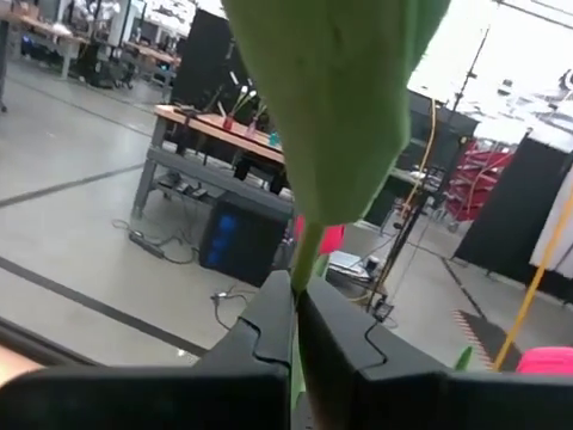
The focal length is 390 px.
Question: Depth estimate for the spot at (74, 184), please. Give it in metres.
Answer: 2.871 metres

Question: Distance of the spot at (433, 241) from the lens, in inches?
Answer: 212.1 inches

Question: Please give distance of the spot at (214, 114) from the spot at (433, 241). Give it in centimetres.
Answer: 374.9 centimetres

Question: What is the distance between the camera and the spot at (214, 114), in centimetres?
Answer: 286.1 centimetres

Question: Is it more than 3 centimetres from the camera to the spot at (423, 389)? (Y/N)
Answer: Y

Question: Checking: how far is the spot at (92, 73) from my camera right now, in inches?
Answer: 209.1 inches

